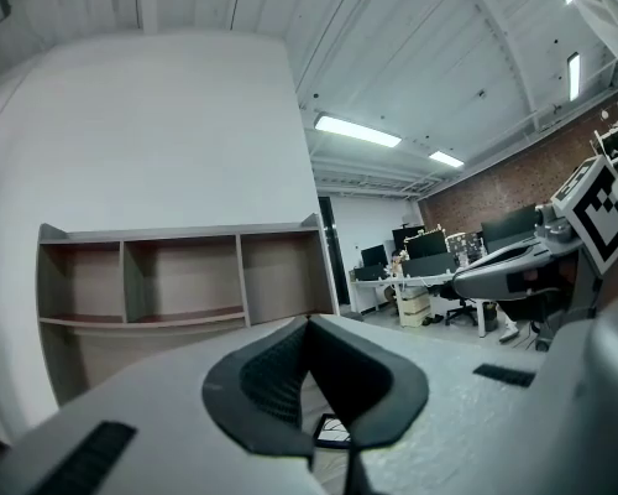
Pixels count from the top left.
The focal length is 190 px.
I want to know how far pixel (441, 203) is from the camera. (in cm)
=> about 449.5 cm
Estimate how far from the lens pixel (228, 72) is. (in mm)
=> about 696 mm
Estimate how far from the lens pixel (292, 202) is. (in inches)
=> about 28.2 in
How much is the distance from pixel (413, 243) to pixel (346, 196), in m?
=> about 2.303 m
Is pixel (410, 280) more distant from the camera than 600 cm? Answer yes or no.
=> no
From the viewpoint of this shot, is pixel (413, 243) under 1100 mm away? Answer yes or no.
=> no
